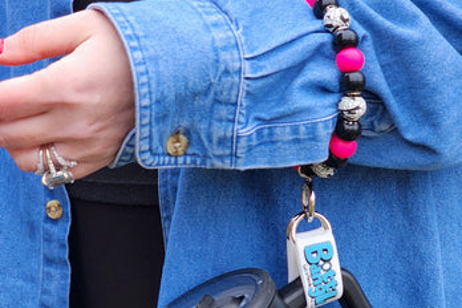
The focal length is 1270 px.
> Give me the depth of the beaded bracelet at (x=347, y=81). Answer in centimetres.
70.5 centimetres
> Please tell me the depth of the silver ring at (x=55, y=167) as seen from the camera. Answer in centimetres.
67.2 centimetres
> Kindly provide the distance between the silver ring at (x=55, y=167) and the beaded bracelet at (x=347, y=81). Answer in centimetres.
16.8 centimetres
> What's the distance to the surface at (x=240, y=210) from the camera position? Answer in centimetres.
75.7 centimetres
> Say the depth of the surface at (x=392, y=235). Answer in centimetres.
76.8 centimetres
> What is the distance between the camera and the surface at (x=405, y=221)? Answer in centimetres.
76.6 centimetres
